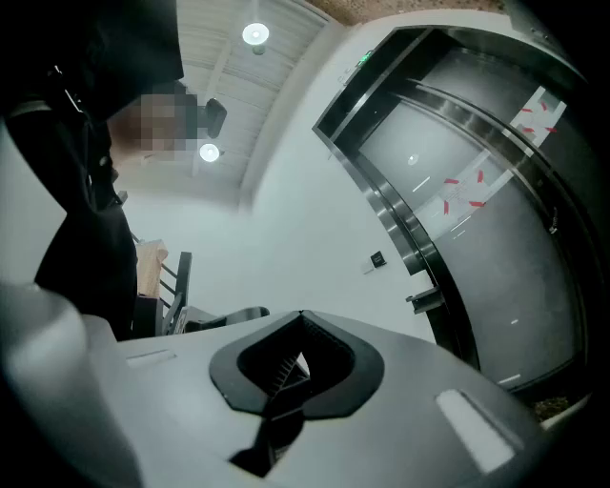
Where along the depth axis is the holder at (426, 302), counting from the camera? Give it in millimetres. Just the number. 555
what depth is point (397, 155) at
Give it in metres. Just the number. 0.992
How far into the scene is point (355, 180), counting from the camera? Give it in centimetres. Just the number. 108.9
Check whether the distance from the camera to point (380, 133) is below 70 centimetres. No.
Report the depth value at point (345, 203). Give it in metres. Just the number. 1.221
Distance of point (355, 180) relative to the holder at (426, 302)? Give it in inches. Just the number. 38.7
